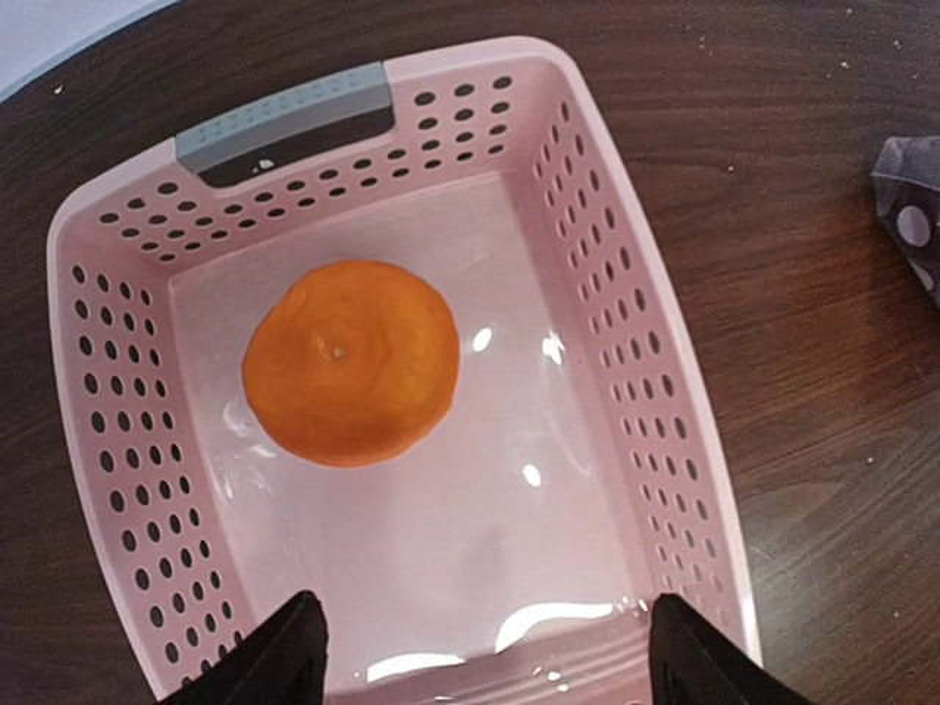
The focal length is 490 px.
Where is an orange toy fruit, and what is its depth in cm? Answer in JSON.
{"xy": [350, 362], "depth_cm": 16.1}
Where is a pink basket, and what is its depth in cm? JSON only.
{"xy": [602, 338], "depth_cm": 19.8}
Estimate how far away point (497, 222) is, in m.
0.226
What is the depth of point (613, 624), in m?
0.212
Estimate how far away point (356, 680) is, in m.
0.201
